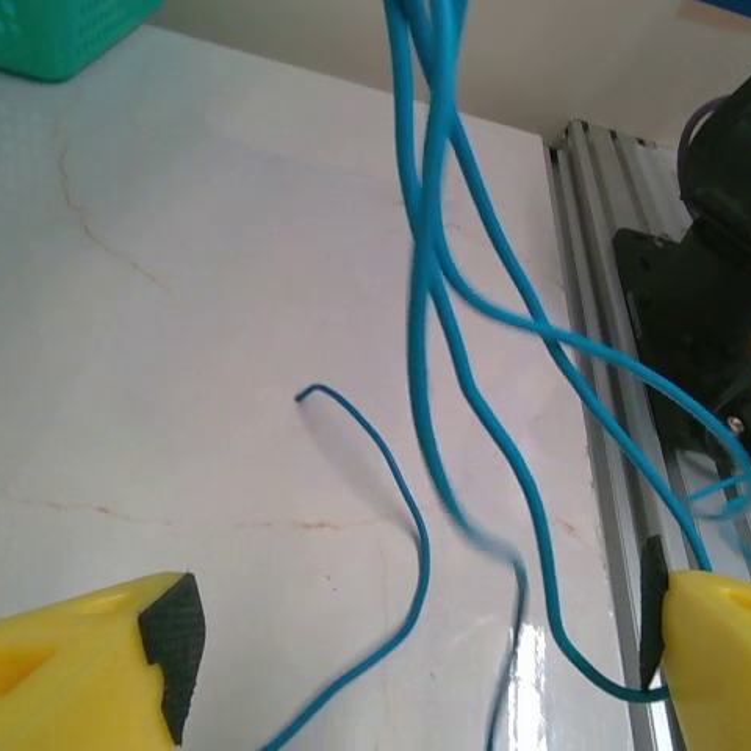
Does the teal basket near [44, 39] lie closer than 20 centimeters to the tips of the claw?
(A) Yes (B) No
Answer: (B) No
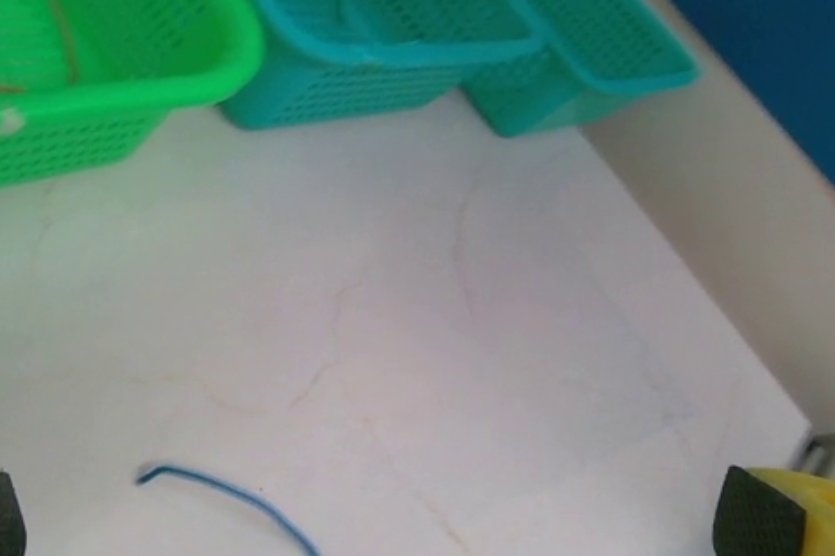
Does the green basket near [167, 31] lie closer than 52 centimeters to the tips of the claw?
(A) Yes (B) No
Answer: (A) Yes
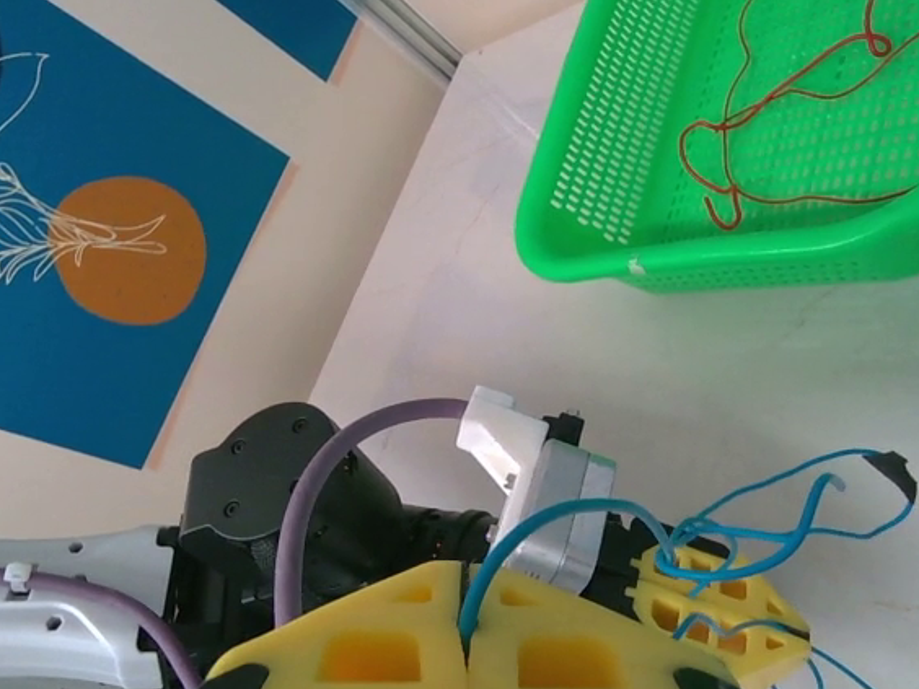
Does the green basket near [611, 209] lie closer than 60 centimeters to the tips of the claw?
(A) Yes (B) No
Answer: (A) Yes
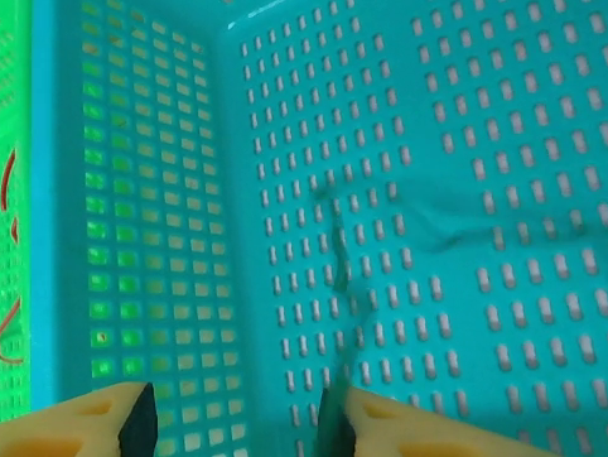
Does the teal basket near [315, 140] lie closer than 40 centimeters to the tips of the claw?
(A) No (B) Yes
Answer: (B) Yes
